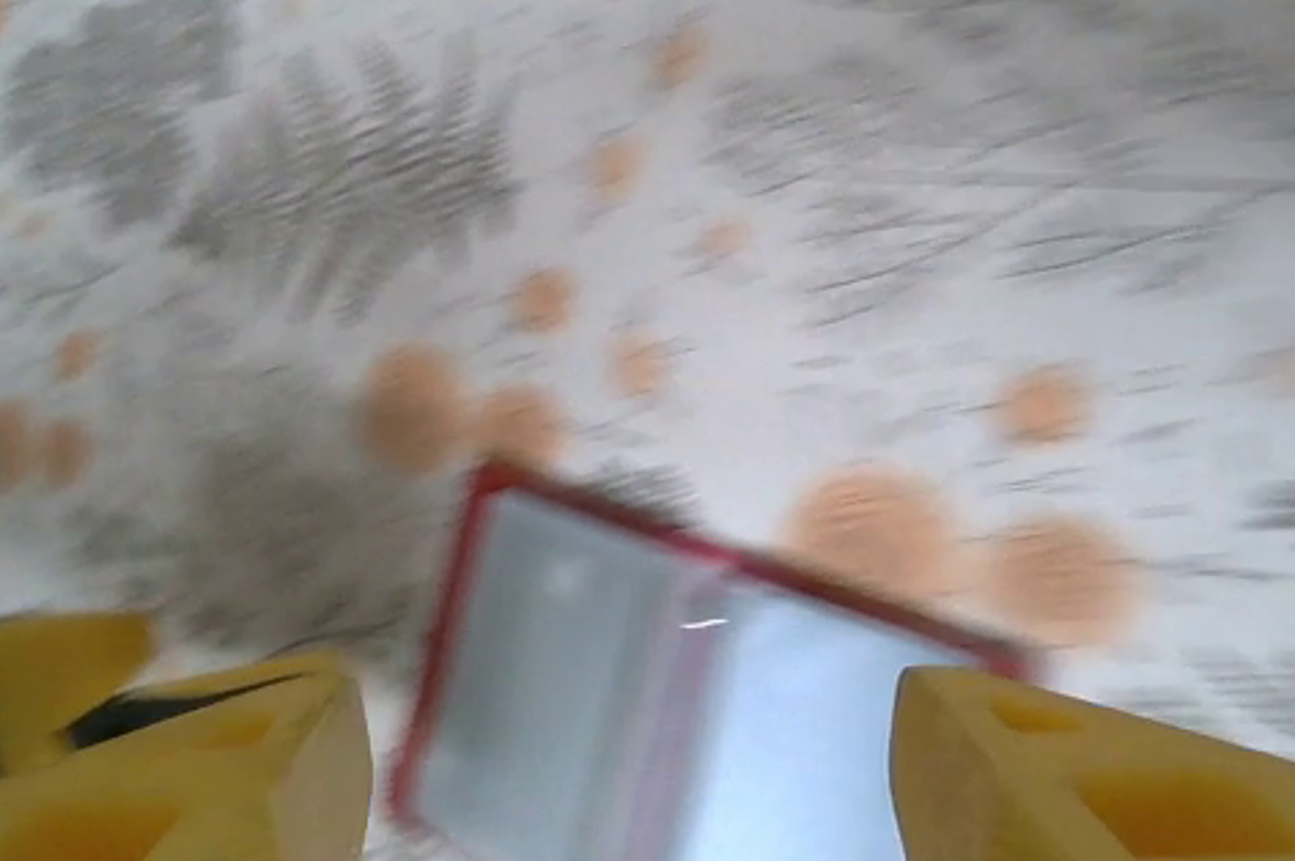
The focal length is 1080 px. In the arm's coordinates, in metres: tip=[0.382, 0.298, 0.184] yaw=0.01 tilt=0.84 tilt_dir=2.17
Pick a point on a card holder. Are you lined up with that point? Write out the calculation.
Card holder: at (648, 736)
Spot straight below the gripper: (1026, 616)
Offset right in the image ≈ -0.092 m
Offset up in the image ≈ -0.030 m
Image right, in the arm's axes = (cos(yaw), sin(yaw)) = (cos(0.01), sin(0.01)) = (1.000, 0.010)
Image up, in the arm's axes = (-sin(yaw), cos(yaw)) = (-0.010, 1.000)
Move = offset right * image right + offset up * image up = -0.092 * (1.000, 0.010) + (-0.030) * (-0.010, 1.000) = (-0.092, -0.031) m
New position = tip + move = (0.382, 0.298) + (-0.092, -0.031) = (0.290, 0.267) m
Length of the move = sqrt((-0.092)^2 + (-0.031)^2) = 0.097 m
Lined up (within 0.02 m)? 0.097 >= 0.02, so no
